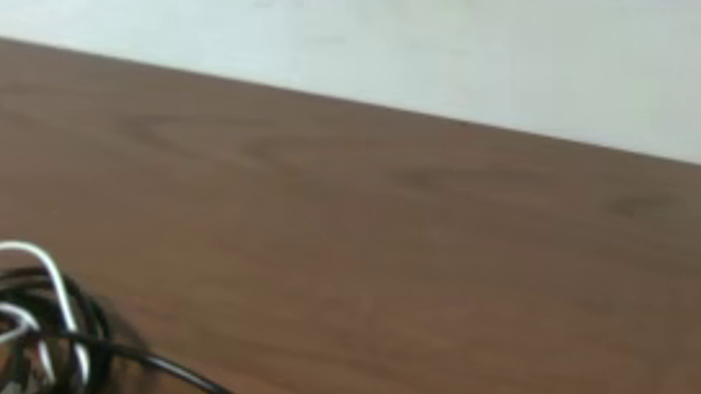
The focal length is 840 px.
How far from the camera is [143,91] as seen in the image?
0.633 metres

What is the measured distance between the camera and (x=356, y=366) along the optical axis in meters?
0.368

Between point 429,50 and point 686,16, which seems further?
point 429,50

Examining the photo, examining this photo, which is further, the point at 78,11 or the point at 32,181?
the point at 78,11

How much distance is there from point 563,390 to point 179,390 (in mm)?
164

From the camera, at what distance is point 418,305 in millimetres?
410

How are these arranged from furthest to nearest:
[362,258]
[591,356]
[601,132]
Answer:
1. [601,132]
2. [362,258]
3. [591,356]

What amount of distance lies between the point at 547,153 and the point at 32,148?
1.085 ft

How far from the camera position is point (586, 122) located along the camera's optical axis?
1.940 ft

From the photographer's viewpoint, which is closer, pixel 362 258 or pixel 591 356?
pixel 591 356

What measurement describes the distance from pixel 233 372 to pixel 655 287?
22.5 centimetres

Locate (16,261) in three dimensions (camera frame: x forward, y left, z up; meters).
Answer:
(0.434, 0.162, -0.033)

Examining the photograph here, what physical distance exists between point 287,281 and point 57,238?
0.123m

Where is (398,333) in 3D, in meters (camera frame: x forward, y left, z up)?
(0.391, -0.023, -0.065)

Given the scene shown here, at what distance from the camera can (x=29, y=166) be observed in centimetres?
52.5

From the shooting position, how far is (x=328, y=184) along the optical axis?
0.517m

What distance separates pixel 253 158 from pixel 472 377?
0.778ft

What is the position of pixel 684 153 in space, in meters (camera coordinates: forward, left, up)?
(0.577, -0.239, 0.032)

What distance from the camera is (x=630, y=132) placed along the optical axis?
1.914 ft

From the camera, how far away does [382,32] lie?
611 mm

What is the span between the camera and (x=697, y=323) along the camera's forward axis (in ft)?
1.320

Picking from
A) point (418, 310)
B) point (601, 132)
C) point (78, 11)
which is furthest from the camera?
point (78, 11)

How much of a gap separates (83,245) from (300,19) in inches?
10.05
